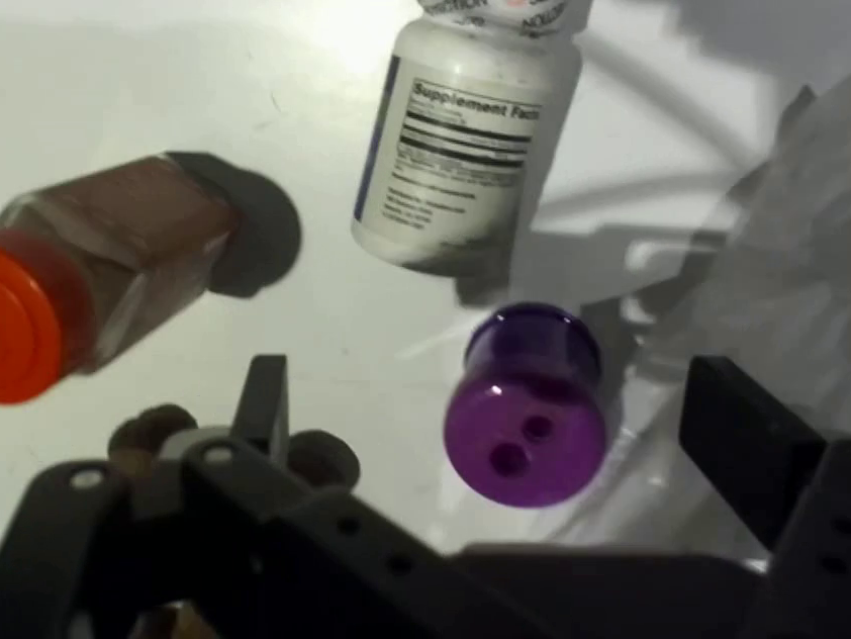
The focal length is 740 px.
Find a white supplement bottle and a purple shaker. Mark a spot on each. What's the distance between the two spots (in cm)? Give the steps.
White supplement bottle: at (487, 61), depth ~ 18.5 cm
Purple shaker: at (523, 418), depth ~ 20.2 cm
Offset in the image plane ~ 9.3 cm
Depth offset = 20.2 - 18.5 = 1.7 cm
Distance = sqrt(offset in the image plane**2 + depth offset**2) = sqrt(9.3**2 + 1.7**2) = 9.5 cm
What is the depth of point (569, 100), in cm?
22.8
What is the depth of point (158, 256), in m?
0.206
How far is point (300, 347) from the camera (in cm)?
28.1
